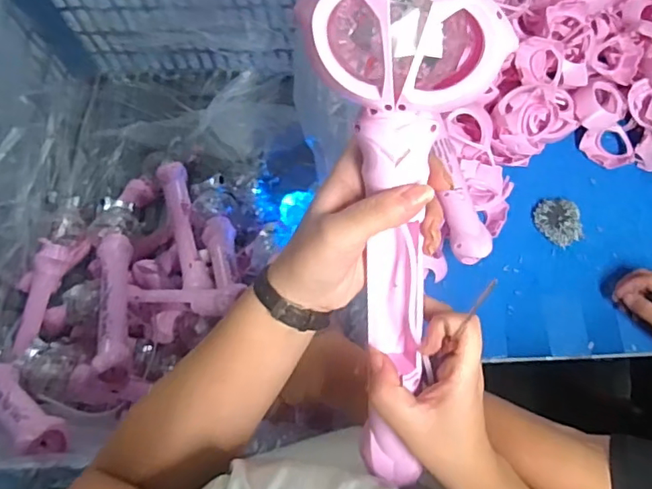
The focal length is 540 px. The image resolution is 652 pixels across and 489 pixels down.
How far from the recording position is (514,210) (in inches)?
28.80

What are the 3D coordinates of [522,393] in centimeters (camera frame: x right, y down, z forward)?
(31.3, 23.3, 83.5)

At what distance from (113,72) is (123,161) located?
0.23 meters

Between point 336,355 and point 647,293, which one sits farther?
point 647,293

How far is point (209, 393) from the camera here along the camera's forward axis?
14.62 inches

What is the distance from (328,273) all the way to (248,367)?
8.9cm

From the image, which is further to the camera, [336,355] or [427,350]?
[336,355]

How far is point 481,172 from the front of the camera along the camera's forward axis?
27.05 inches

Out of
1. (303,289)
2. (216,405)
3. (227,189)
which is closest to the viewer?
(303,289)

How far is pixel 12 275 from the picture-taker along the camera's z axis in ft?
3.29

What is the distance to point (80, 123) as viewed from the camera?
1.17 m

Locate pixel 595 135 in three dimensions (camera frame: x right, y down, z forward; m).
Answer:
(0.409, -0.164, 0.750)

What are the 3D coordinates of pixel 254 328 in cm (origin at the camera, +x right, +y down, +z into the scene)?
(-4.3, 5.3, 36.2)

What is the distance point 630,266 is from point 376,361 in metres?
0.52

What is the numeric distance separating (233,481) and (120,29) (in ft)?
3.38

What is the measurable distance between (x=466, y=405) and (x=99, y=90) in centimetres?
111.4

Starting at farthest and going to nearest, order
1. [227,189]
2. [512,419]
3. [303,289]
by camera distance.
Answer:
[227,189] > [512,419] > [303,289]

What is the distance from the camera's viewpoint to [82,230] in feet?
3.42

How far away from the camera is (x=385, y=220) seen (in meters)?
0.30

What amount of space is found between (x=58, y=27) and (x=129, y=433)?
0.98m

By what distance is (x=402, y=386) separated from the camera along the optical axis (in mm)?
354

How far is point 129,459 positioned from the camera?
37.8 cm

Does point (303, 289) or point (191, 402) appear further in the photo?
point (191, 402)
